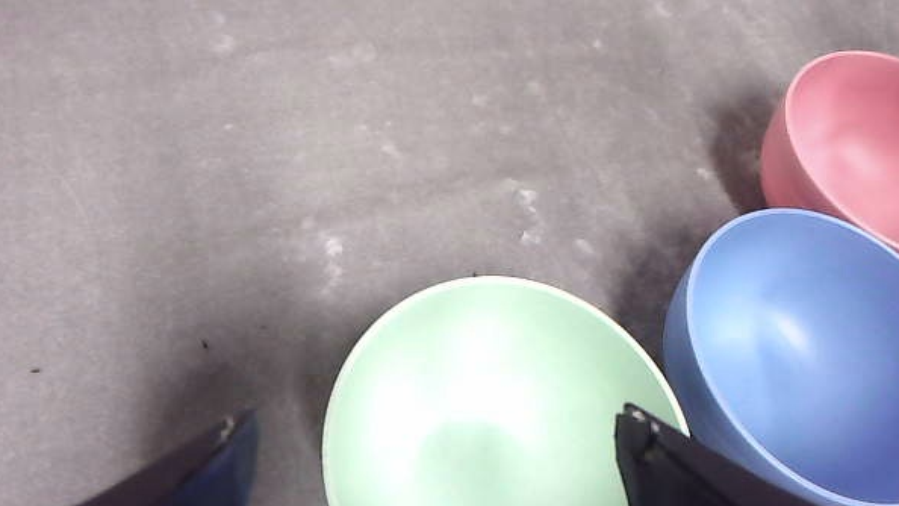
Euclidean distance to the green bowl seen at <475, 493> from fingertips = 1.5 inches.
fingertip advance needed to reach the blue bowl seen at <787, 335> = 9.6 inches.
the blue bowl seen at <787, 335> sideways correction = Right 7.8 inches.
